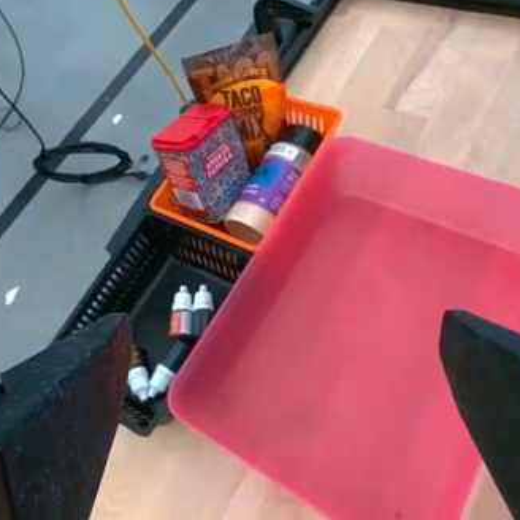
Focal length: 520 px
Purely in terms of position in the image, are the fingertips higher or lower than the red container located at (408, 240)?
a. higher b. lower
b
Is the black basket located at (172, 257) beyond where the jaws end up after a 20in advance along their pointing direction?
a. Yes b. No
b
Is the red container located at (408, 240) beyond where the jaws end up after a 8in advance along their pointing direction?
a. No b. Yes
b
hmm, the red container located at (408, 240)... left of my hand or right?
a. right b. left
a
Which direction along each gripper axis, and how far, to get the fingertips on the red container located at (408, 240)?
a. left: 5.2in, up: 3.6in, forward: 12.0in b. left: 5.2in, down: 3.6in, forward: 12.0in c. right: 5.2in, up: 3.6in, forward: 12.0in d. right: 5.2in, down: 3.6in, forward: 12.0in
d
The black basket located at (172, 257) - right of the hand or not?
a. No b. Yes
a
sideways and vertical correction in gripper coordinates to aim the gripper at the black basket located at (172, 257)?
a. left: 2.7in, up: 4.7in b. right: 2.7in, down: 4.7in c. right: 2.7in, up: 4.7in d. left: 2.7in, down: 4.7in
d
